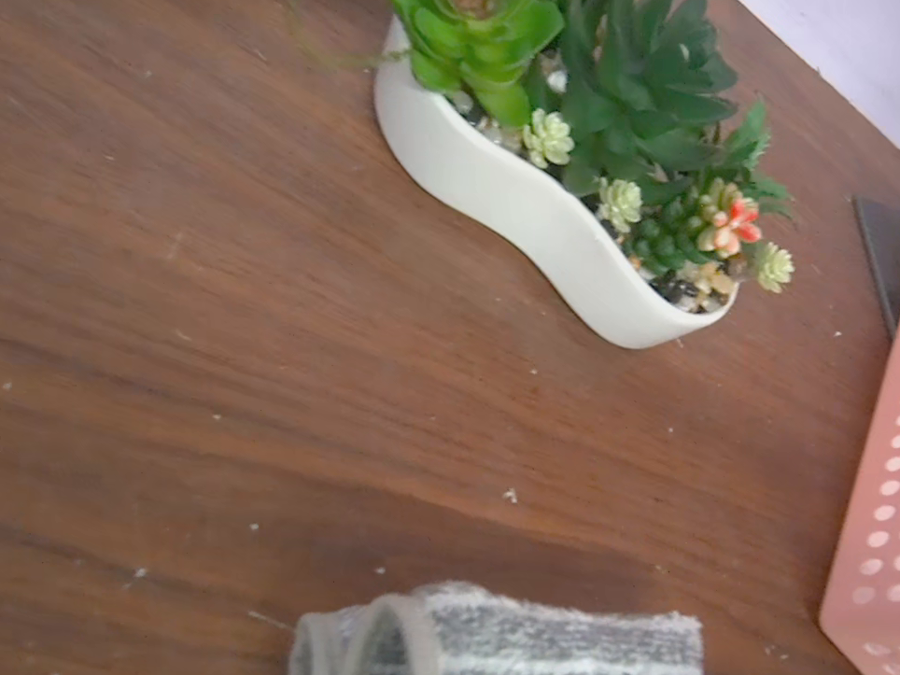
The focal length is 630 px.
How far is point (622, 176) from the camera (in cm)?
21.7
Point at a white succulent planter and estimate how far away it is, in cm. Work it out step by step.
Location: (456, 164)
Edges: (375, 102), (686, 333)
Span in the image = √((686 − 375)² + (333 − 102)²) = 387 px
True span ≈ 14.1 cm
Distance = focal length × true span / span in the image = 630 × 14.1 / 387 = 23.0 cm
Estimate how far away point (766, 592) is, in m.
0.276
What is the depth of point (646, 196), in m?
0.220
